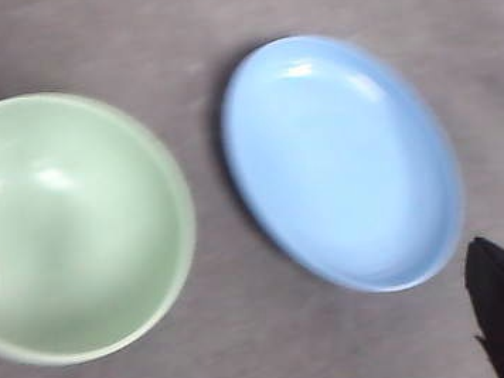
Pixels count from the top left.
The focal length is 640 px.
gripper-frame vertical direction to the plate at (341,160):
Down
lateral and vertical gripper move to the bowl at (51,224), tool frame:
Left: 10 cm and down: 12 cm
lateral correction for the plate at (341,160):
Right
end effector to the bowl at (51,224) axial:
21 cm
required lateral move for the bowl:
Left
